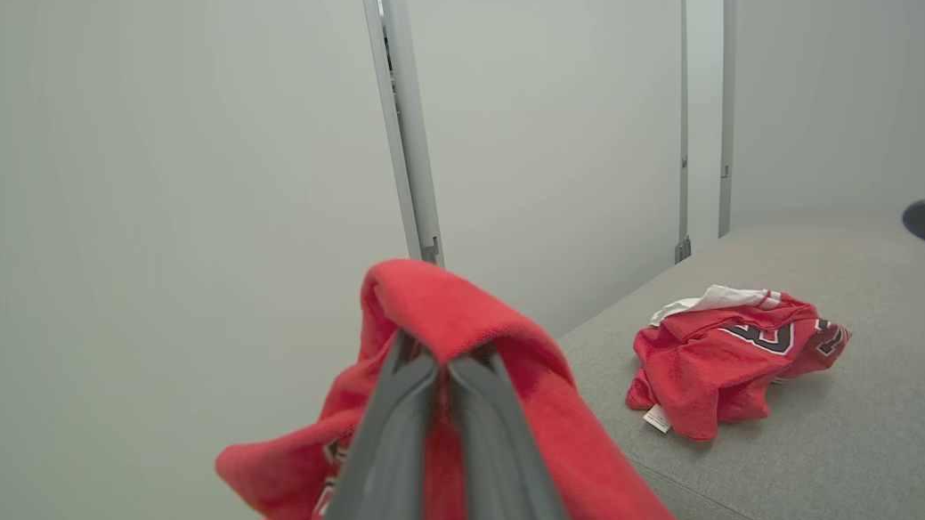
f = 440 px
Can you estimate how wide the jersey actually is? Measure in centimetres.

around 13.6 cm

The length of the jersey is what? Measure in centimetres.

around 19.5 cm

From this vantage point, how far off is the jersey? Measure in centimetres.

around 41.6 cm

